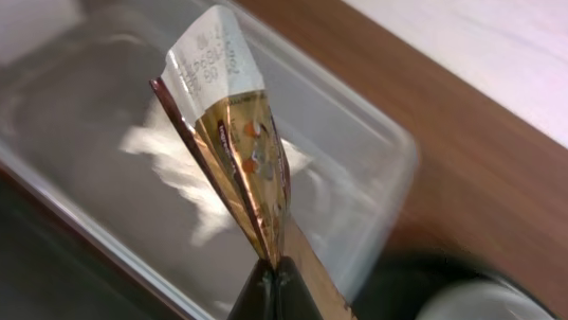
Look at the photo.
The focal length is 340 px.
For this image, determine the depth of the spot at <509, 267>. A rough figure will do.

Maybe 0.36 metres.

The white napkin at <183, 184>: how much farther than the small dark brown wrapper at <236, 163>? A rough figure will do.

Around 0.21 metres, I think.

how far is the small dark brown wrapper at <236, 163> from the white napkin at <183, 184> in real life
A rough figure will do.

Around 0.23 metres.

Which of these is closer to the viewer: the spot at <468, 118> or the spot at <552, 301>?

The spot at <552, 301>, it seems.

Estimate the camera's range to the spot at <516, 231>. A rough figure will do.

I'd estimate 0.38 metres.

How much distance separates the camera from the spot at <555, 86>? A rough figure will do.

Looks like 0.42 metres.

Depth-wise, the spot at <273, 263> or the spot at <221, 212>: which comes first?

The spot at <273, 263> is nearer.

